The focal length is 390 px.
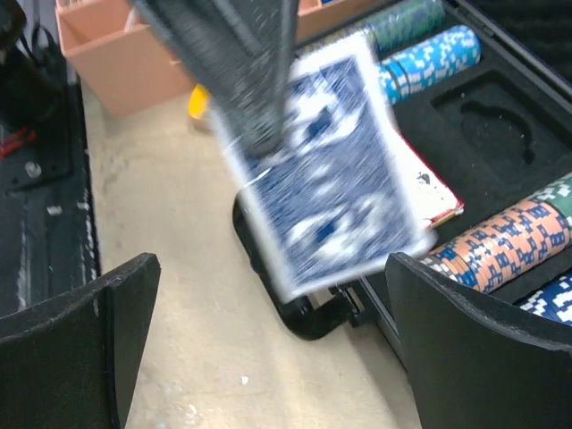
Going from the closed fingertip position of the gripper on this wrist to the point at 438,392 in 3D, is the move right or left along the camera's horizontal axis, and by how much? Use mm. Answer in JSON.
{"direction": "right", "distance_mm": 46}

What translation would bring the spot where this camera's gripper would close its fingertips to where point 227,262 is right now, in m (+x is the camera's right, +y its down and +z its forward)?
(-0.044, 0.022, 0.175)

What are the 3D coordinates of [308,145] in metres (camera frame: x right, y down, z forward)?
(0.009, -0.027, 0.153)

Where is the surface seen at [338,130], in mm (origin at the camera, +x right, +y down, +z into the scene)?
(20, -33, 152)

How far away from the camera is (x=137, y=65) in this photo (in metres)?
0.364

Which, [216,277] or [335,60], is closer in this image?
[335,60]

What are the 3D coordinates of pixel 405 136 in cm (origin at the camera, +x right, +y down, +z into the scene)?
(8.9, -5.9, 29.5)

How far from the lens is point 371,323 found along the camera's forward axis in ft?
0.951

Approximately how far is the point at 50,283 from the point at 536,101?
0.422 m

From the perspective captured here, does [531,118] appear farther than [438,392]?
Yes

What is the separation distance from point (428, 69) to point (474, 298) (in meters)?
0.260

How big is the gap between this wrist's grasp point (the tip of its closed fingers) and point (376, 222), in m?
0.045

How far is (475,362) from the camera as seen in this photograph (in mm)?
84

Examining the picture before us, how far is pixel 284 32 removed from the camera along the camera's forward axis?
14.2 cm

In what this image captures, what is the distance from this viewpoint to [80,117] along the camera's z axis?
414 mm

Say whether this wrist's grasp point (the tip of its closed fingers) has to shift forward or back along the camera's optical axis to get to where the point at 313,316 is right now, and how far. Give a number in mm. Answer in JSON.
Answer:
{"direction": "forward", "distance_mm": 121}

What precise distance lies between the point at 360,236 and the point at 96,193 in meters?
0.303

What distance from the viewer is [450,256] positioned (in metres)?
0.238

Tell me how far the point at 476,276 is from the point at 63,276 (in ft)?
1.058

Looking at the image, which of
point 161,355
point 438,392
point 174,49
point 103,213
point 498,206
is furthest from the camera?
point 103,213

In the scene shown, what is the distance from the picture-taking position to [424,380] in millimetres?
113

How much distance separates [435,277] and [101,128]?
39.4 centimetres

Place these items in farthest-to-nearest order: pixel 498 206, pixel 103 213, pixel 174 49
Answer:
pixel 103 213 > pixel 498 206 > pixel 174 49

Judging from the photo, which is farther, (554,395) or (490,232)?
(490,232)

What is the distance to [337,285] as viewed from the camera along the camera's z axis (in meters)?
0.259

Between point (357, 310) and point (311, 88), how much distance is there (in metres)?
0.154

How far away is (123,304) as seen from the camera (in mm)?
113
